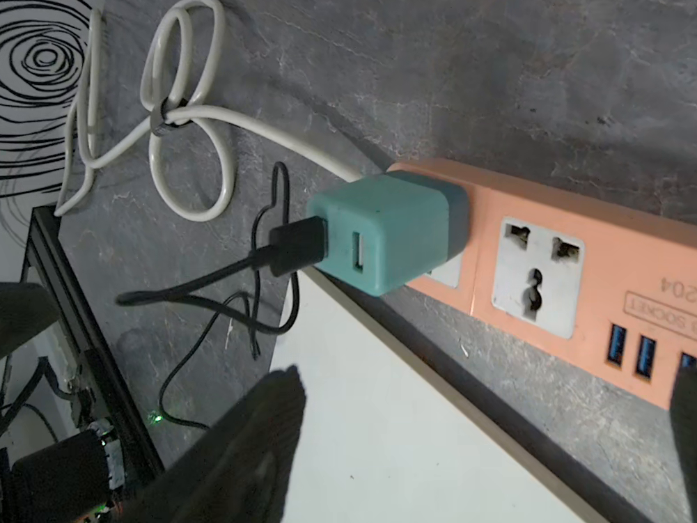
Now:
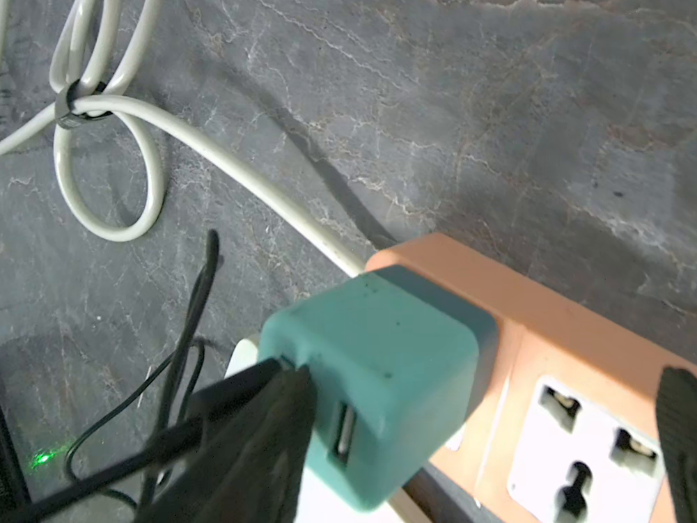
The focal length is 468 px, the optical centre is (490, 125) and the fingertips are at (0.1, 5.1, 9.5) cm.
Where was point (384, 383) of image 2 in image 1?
[377, 217]
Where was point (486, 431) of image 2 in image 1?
[472, 267]
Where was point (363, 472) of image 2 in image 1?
[372, 270]
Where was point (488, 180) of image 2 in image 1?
[450, 119]
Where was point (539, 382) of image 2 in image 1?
[502, 223]
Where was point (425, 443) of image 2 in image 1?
[415, 257]
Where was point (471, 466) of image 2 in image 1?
[467, 295]
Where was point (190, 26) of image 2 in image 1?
[237, 49]
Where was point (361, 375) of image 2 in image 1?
[363, 215]
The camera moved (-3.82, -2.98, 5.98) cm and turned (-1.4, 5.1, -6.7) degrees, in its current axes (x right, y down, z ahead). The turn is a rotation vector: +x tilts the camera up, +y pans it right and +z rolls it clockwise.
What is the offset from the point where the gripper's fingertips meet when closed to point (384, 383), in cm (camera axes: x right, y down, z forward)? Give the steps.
Same point in image 1: (377, 217)
Lens distortion: small
With the camera's turn undone = (377, 217) rotated by (1.4, -5.1, 6.7) degrees = (323, 191)
Parallax in y = 191 − 383 = -192 px
Pixels from centre = 191 − 125 = 66 px
Depth = (focal length × move down − pixels from centre × move ahead) / parallax = (468 × (-2.98) − 66 × 5.98) / (-192) = (-1394.64 − 394.68) / (-192) = -1789.32 / (-192) = 9.3 cm
Right of the camera ≈ -2.1 cm
Down from the camera ≈ 4.8 cm
Offset = (right, down, depth) − fingertips = (-2.1, 4.8, 9.3) − (0.1, 5.1, 9.5) = (-2.2, -0.3, -0.2) cm
Between the fingers? maybe
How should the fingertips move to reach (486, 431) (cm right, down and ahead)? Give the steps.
Same point in image 1: (472, 267)
Lens distortion: small
With the camera's turn undone = (472, 267) rotated by (1.4, -5.1, 6.7) degrees = (415, 250)
Parallax in y = 250 − 431 = -181 px
Pixels from centre = 250 − 125 = 125 px
Depth = (focal length × move down − pixels from centre × move ahead) / parallax = (468 × (-2.98) − 125 × 5.98) / (-181) = (-1394.64 − 747.5) / (-181) = -2142.14 / (-181) = 11.8 cm
Right of the camera ≈ -0.1 cm
Down from the camera ≈ 7.2 cm
Offset = (right, down, depth) − fingertips = (-0.1, 7.2, 11.8) − (0.1, 5.1, 9.5) = (-0.2, 2.1, 2.3) cm
Between the fingers? no
